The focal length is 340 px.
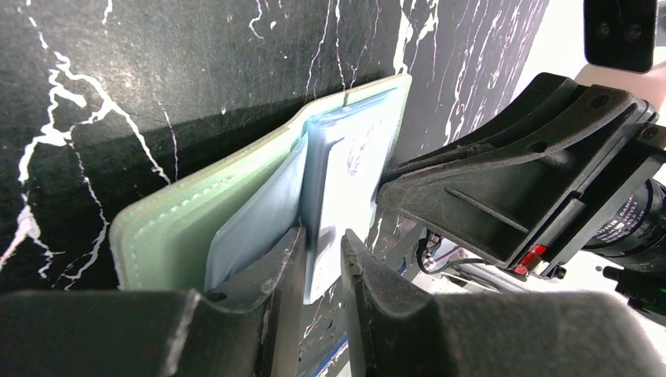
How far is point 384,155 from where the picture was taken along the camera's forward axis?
0.563 feet

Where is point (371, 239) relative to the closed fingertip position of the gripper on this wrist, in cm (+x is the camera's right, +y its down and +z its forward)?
(3.7, 1.8, 10.9)

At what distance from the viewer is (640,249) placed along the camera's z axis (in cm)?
19.7

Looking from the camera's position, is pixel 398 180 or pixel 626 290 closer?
pixel 398 180

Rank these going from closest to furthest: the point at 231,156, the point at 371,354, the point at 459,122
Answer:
the point at 371,354
the point at 231,156
the point at 459,122

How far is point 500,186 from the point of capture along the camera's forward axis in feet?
0.575

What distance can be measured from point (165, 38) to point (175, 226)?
1.85 inches

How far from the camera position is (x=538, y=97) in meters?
0.187

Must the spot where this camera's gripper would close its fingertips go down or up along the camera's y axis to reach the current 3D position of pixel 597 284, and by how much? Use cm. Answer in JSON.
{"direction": "down", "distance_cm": 9.5}

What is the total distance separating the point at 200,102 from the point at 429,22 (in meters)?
0.154

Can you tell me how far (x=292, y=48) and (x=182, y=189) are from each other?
57 millimetres

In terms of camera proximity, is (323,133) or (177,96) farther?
(323,133)

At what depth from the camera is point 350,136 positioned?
13.6cm

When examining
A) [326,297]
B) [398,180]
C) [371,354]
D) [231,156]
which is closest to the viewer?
[371,354]

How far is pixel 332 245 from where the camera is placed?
16.0 cm

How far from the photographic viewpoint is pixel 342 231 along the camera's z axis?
0.163m

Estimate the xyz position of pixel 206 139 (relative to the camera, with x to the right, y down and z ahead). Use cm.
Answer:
(-3.4, -1.5, 9.6)

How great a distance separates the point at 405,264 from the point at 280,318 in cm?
34.6

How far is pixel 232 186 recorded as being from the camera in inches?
4.08

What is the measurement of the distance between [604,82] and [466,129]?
189 millimetres

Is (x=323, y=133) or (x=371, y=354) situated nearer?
(x=371, y=354)

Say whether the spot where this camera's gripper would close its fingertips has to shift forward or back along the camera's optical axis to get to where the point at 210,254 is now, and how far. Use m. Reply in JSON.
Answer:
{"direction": "back", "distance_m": 0.046}

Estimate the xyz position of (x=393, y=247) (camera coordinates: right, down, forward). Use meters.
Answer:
(0.062, 0.052, 0.318)

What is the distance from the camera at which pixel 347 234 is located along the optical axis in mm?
133

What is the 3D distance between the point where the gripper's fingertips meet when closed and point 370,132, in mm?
49

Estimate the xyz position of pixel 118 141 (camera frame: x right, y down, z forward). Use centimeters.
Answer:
(-4.7, -1.1, 7.6)

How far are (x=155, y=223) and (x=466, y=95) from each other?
0.316m
